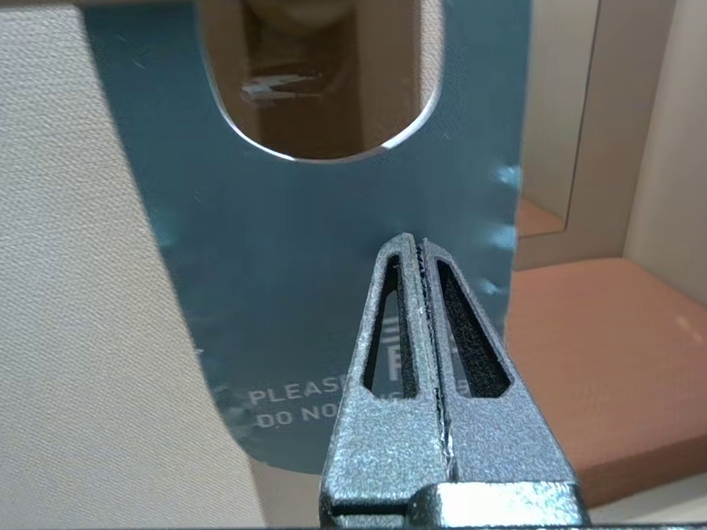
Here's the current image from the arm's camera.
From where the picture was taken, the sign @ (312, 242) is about 12.0 centimeters away.
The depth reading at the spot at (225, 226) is 11.4 centimeters.
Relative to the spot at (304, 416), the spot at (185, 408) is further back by 5.2 centimeters.
